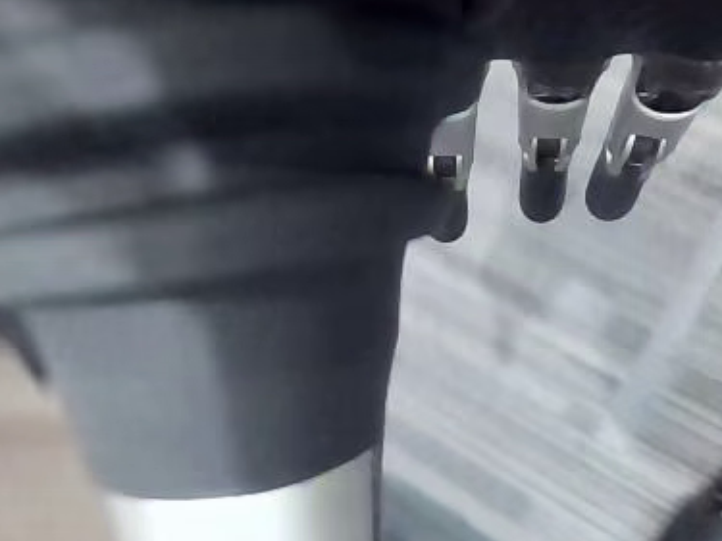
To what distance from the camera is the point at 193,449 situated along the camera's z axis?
0.06m

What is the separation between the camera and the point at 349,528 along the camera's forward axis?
0.07m

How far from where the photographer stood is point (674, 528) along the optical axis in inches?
18.40

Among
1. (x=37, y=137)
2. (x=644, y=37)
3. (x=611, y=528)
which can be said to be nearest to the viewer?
(x=37, y=137)

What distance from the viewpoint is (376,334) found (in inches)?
2.60

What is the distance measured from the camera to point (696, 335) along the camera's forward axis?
1.724ft

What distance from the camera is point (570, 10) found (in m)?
0.08

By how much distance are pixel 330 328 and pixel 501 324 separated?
0.56 metres

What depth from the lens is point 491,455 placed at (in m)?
0.57

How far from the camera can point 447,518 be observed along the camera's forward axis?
0.57 m

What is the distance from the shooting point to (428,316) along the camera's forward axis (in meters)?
0.63

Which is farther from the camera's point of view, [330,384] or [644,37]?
[644,37]

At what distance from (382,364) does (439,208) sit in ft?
0.06

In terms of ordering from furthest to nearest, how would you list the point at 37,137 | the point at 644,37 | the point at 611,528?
the point at 611,528 > the point at 644,37 > the point at 37,137

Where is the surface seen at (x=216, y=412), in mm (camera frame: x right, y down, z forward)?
(-14, 15, 60)

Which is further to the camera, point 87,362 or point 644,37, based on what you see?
point 644,37

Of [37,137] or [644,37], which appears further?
[644,37]

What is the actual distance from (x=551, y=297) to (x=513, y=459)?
0.17 meters

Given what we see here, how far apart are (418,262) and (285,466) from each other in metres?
0.59

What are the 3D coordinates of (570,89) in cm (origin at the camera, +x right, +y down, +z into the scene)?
(4.1, -3.6, 11.5)

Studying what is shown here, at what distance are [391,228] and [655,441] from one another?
0.56 metres

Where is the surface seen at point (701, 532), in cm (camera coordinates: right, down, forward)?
(28.5, 21.9, 43.4)

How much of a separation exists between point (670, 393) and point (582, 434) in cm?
9.5
